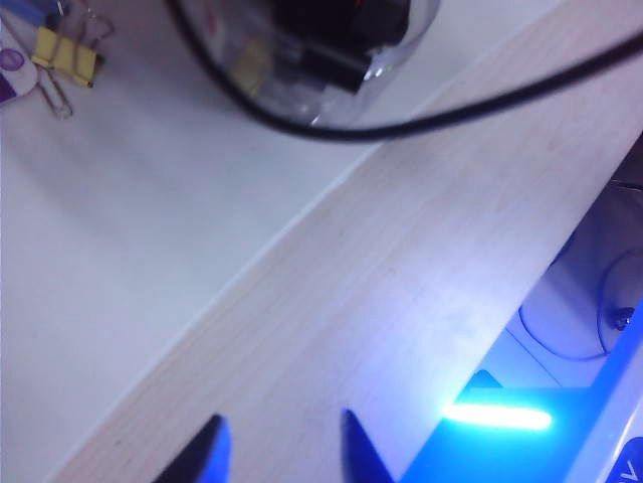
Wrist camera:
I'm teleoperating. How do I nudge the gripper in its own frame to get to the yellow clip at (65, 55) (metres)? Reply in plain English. Roughly 0.110 meters left, 0.053 meters up and 0.152 meters forward.
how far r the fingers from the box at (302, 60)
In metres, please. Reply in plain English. The fingertips are 0.084 meters from the box at (302, 60).
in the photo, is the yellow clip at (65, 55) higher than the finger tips Yes.
